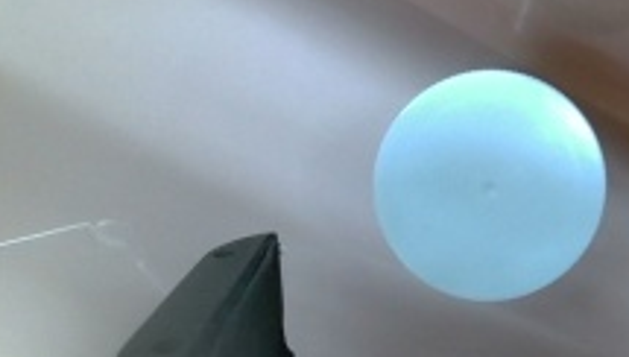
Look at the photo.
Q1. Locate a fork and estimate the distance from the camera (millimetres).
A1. Can't see any fork

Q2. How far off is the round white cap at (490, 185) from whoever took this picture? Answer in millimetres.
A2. ~106mm

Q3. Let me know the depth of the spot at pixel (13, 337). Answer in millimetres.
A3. ~191mm

